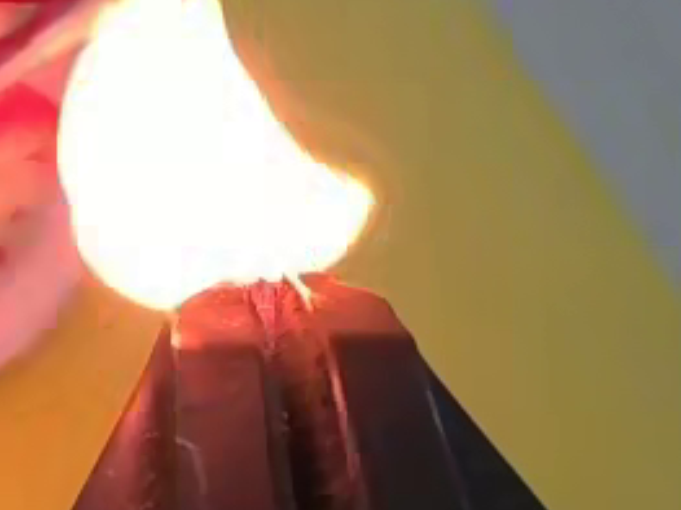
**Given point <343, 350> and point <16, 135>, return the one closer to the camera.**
Point <343, 350>

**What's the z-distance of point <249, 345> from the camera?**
3.2 in

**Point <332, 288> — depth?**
3.5 in

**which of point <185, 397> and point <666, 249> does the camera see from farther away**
Point <666, 249>

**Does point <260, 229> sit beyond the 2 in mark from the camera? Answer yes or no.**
Yes

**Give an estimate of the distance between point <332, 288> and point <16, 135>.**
3.4 in

